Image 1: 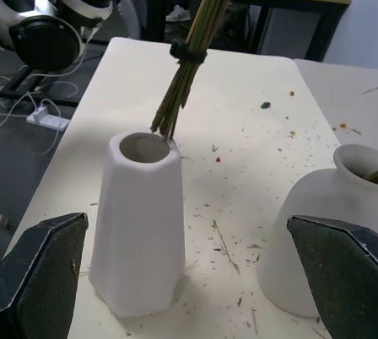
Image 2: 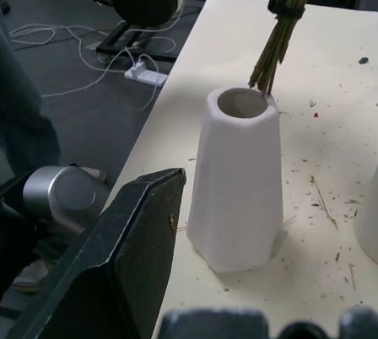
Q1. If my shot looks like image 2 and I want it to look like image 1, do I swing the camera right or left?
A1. right

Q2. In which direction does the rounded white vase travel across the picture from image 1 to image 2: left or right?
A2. right

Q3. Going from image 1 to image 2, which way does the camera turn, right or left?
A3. left

